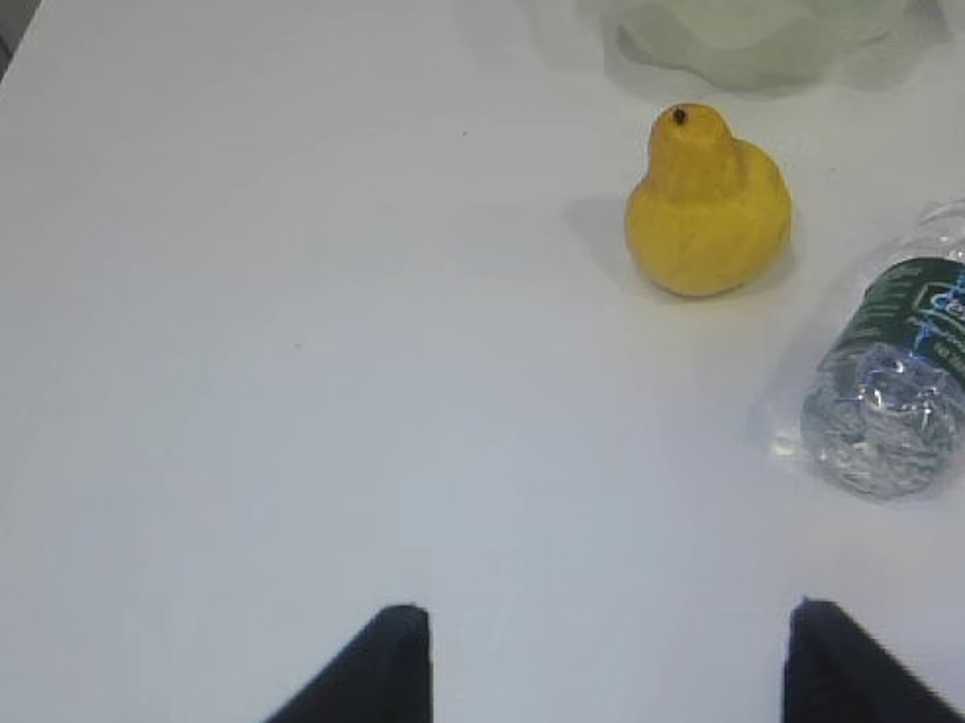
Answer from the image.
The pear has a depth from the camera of 0.408 meters.
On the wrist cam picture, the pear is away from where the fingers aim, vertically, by 0.013 meters up.
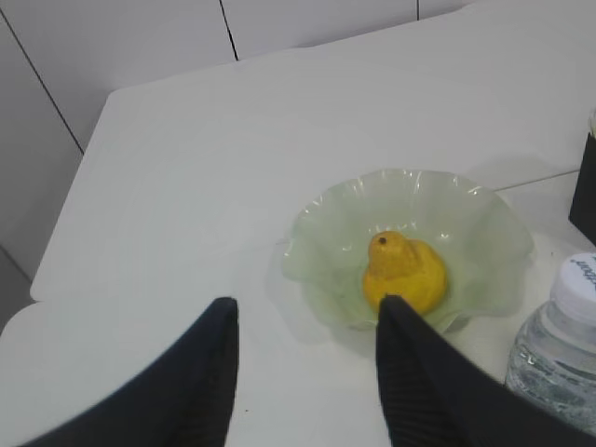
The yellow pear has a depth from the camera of 0.380 meters.
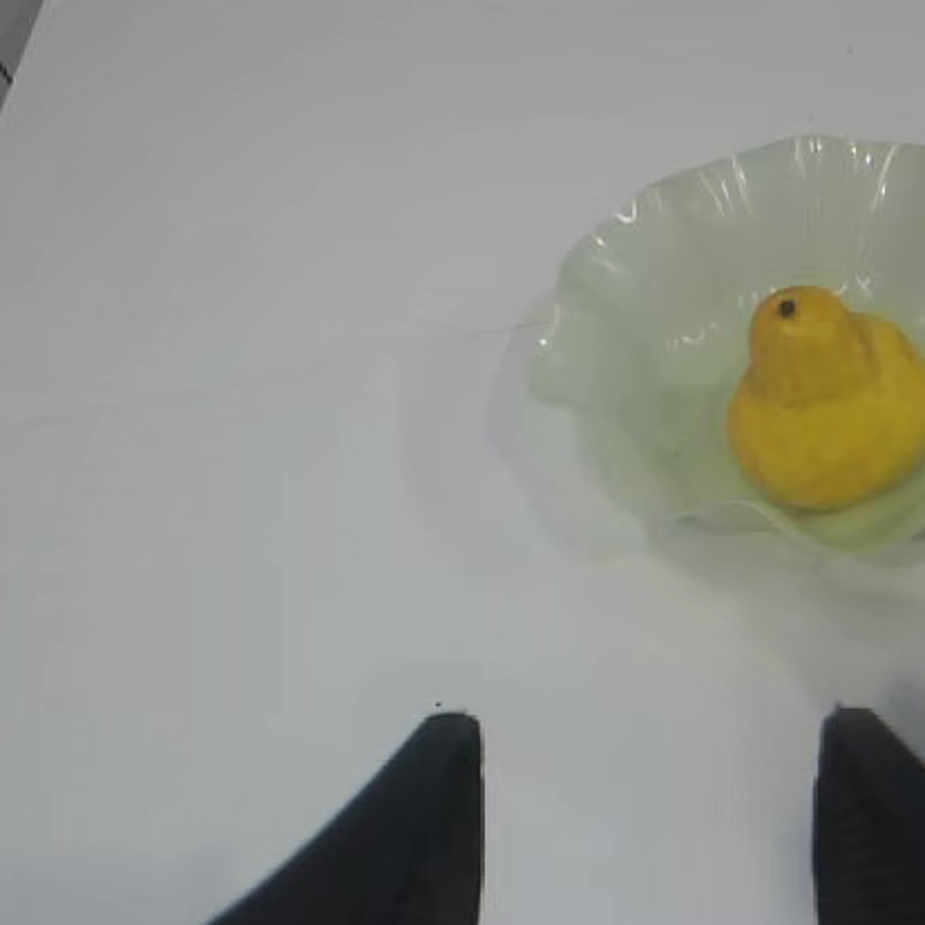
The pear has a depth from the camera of 0.370 meters.
